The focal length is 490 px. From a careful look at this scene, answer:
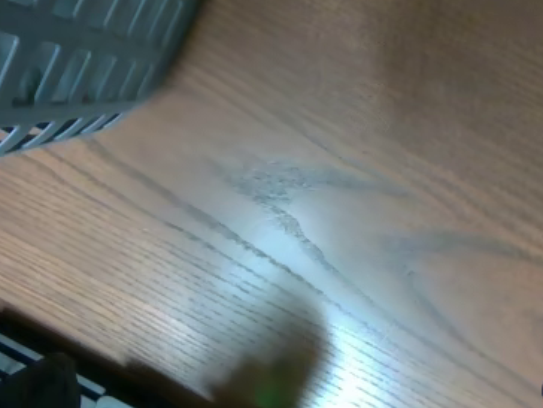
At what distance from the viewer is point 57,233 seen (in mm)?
350

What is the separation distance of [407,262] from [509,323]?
2.99 inches

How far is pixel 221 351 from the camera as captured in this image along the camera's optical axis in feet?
1.116

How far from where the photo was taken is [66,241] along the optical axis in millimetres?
349

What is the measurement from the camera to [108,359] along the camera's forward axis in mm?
358

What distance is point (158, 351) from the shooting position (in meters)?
0.349

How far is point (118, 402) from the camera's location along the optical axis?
331 millimetres

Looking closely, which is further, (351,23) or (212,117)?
(212,117)

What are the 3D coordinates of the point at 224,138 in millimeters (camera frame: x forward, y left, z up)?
(316, 30, 42)

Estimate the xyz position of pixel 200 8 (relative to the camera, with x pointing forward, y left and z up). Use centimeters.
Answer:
(30.6, 4.4, 12.1)

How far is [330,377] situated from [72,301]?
19.1 centimetres

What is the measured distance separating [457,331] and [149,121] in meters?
0.242

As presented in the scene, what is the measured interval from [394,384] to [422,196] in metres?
0.129

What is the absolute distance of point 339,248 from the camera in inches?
12.29

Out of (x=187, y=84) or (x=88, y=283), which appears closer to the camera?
(x=187, y=84)

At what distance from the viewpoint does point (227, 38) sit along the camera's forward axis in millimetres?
305

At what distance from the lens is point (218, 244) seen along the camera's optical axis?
328mm

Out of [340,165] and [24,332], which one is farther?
[24,332]

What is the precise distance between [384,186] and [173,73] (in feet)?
0.497

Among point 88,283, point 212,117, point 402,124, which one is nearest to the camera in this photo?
point 402,124

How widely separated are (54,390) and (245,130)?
0.775 feet

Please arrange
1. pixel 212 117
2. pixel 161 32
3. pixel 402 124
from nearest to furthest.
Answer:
pixel 161 32
pixel 402 124
pixel 212 117

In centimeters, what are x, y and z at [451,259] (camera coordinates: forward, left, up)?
(29.9, -11.4, -3.5)
